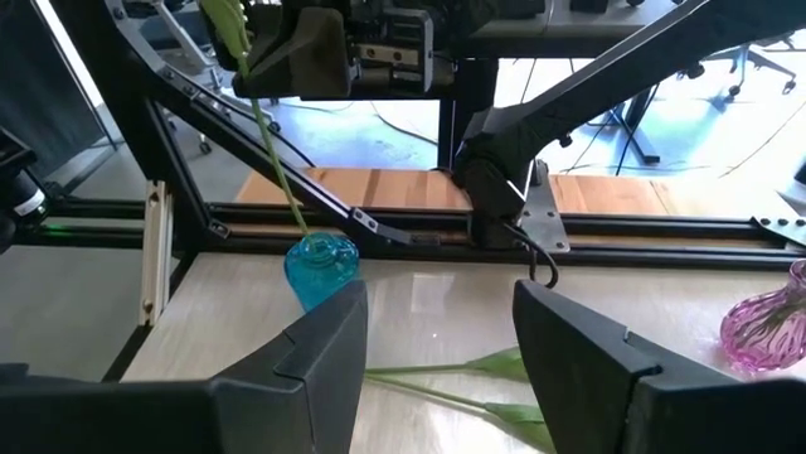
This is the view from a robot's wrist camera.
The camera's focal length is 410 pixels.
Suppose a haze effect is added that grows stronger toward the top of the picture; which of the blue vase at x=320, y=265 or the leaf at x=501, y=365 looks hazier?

the blue vase

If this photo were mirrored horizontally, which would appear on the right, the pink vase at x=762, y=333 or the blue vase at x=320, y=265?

the blue vase

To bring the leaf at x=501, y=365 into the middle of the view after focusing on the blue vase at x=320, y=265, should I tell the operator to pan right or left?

right

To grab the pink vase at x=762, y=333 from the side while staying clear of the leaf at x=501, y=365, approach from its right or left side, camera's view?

right

